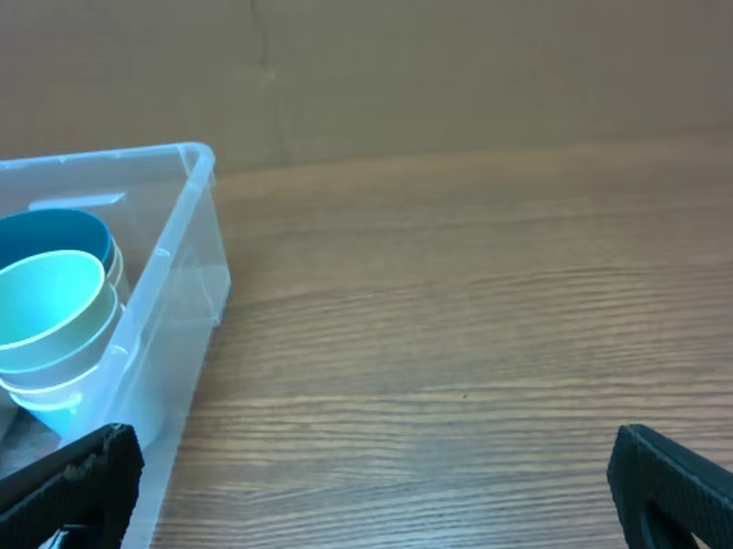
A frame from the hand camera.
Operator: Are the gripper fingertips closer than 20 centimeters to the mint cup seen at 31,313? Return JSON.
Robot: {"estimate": false}
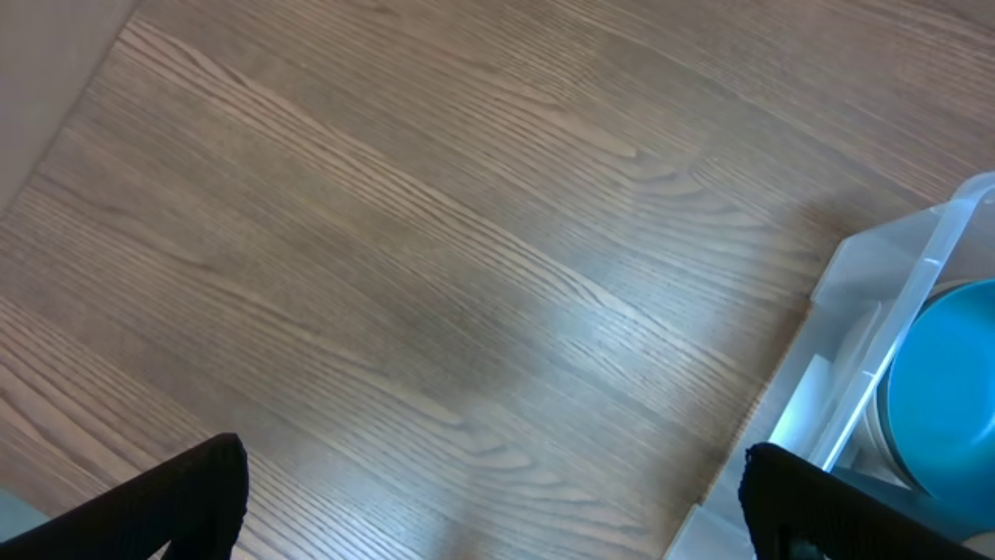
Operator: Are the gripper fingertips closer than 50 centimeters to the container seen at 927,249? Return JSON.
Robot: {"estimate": true}
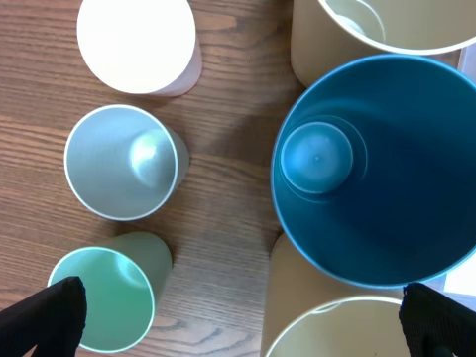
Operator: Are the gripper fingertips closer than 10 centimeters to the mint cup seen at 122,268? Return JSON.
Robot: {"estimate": false}
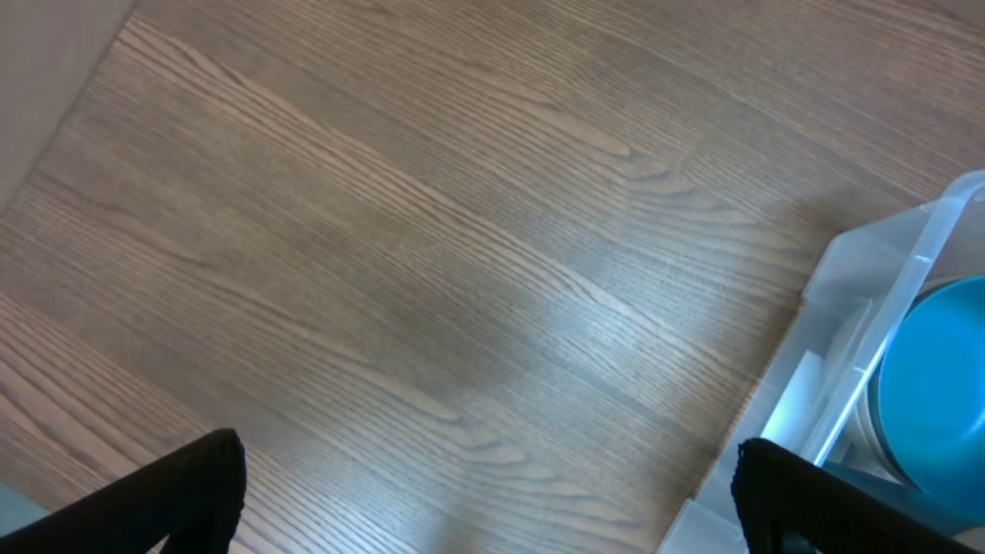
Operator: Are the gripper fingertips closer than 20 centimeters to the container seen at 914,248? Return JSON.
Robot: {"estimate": false}
